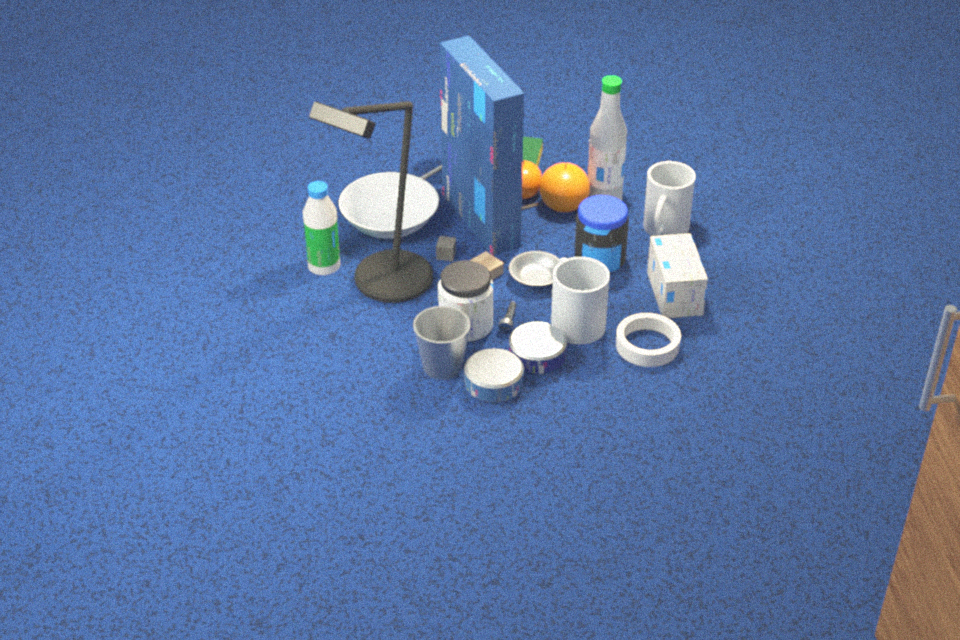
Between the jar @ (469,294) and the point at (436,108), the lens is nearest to the jar @ (469,294).
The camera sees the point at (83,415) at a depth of 213 centimeters.
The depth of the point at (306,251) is 242 centimeters.
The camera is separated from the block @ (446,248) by 238 centimeters.
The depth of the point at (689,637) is 183 centimeters.
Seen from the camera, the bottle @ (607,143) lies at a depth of 242 centimeters.
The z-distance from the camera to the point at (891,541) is 195 centimeters.
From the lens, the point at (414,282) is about 233 centimeters away.
